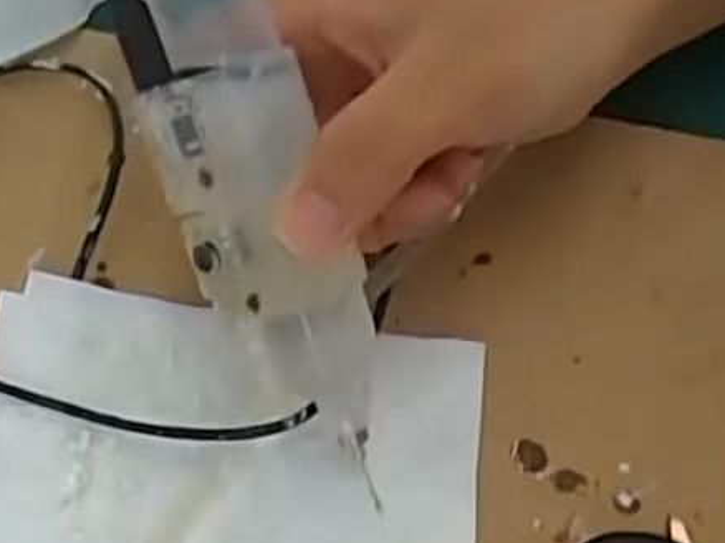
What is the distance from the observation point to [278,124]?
0.22 metres

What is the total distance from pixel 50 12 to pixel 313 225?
0.14 metres

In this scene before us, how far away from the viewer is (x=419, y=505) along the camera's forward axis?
0.805 feet

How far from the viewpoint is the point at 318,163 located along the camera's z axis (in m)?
0.21

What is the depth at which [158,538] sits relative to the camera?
237mm

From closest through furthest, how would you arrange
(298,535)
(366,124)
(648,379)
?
(366,124), (298,535), (648,379)

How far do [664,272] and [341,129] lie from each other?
117 mm

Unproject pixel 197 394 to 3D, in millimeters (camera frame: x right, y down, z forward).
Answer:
(-41, 30, 255)

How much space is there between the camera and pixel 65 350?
26.0 cm

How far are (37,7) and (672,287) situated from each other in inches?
7.75

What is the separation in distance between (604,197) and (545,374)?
2.23 inches

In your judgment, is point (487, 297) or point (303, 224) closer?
point (303, 224)

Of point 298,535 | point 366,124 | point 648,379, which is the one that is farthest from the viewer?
point 648,379

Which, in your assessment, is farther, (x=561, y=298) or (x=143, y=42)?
(x=561, y=298)

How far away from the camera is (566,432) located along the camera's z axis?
0.26 meters

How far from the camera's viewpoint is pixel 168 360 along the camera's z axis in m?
0.26

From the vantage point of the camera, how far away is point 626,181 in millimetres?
297

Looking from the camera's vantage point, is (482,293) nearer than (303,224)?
No

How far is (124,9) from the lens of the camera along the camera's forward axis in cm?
20.9

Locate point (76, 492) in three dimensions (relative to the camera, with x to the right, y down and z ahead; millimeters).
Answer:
(-67, 52, 239)

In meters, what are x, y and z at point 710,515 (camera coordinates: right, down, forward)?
(0.080, 0.057, 0.251)

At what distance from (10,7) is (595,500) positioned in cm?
21.4

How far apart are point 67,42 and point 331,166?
134 mm
